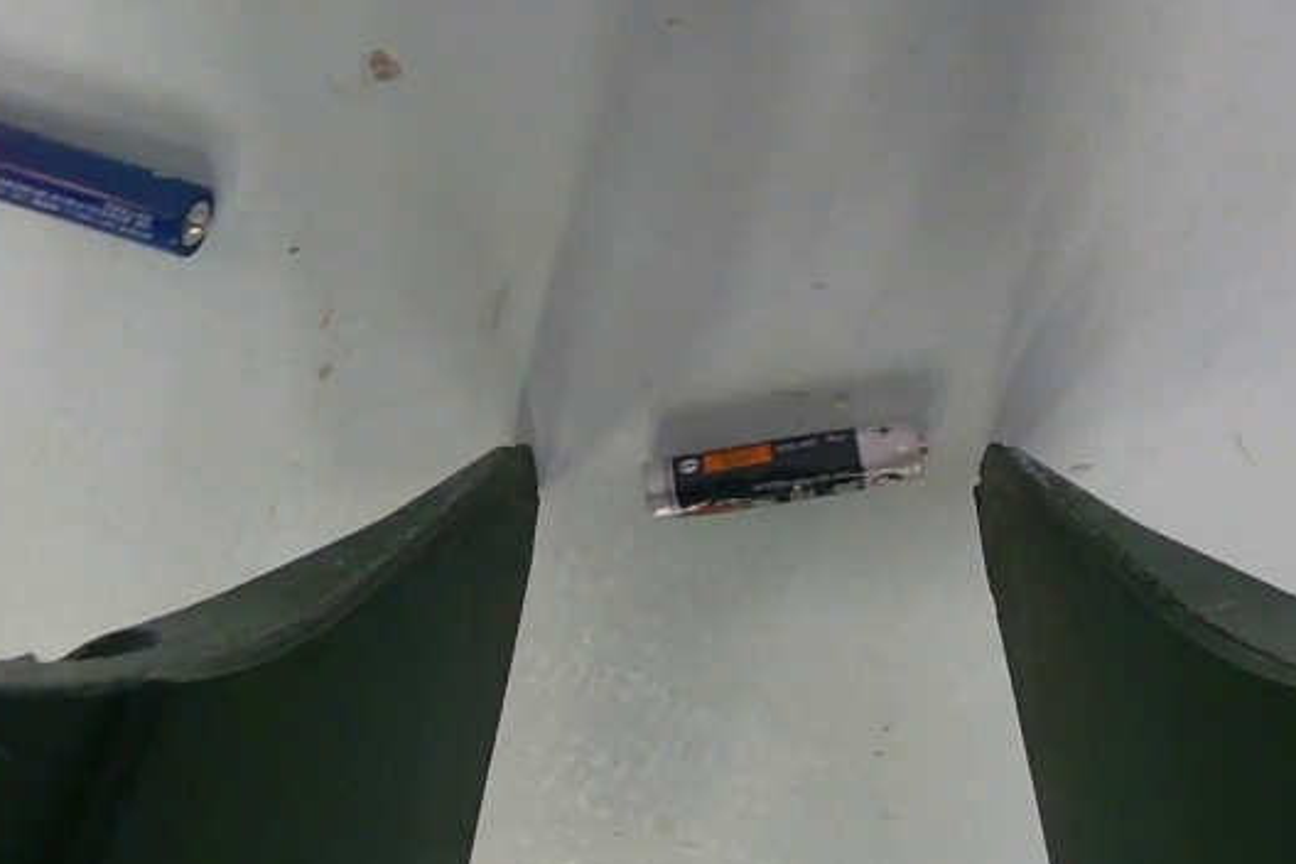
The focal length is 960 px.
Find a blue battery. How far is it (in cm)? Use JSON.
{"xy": [82, 187], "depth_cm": 12.4}
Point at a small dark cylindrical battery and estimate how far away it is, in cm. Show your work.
Position in the image: (791, 470)
Endpoints: (647, 493), (923, 446)
Size in the image = √((923 - 647)² + (493 - 446)²) = 280 px
Real size ≈ 4.3 cm
Depth = focal length × real size / size in the image = 960 × 4.3 / 280 = 14.7 cm
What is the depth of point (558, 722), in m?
0.173
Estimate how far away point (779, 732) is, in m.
0.175
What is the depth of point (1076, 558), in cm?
10.2
